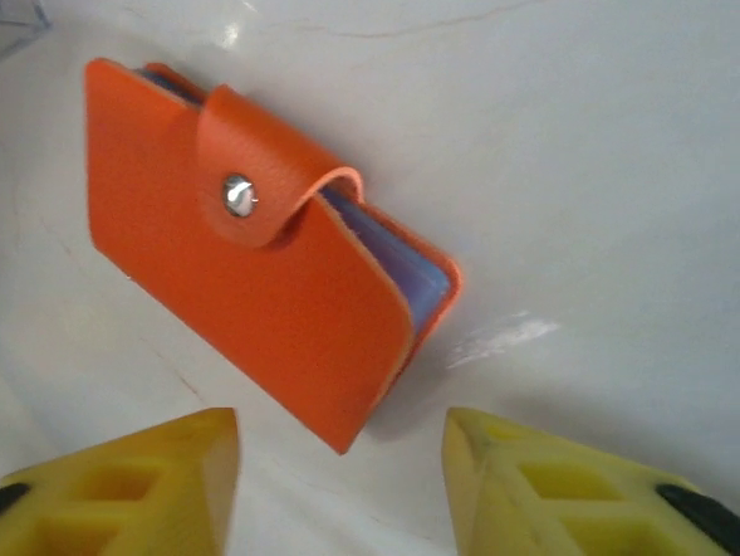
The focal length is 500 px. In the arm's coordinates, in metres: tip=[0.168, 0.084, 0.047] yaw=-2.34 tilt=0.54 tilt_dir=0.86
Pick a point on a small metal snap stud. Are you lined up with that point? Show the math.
Small metal snap stud: pixel (239, 190)
Spot straight below the gripper: (415, 335)
Error right in the picture ≈ -0.030 m
Error up in the picture ≈ 0.039 m
Picture right, in the arm's axes = (cos(yaw), sin(yaw)) = (cos(-2.34), sin(-2.34)) = (-0.696, -0.718)
Picture up, in the arm's axes = (-sin(yaw), cos(yaw)) = (0.718, -0.696)
Move = error right * picture right + error up * picture up = -0.030 * (-0.696, -0.718) + 0.039 * (0.718, -0.696) = (0.049, -0.006) m
Goal = tip + move = (0.168, 0.084) + (0.049, -0.006) = (0.217, 0.078) m
Length of the move = sqrt(0.049^2 + (-0.006)^2) = 0.049 m
Lined up (within 0.02 m)? 0.049 >= 0.02, so no
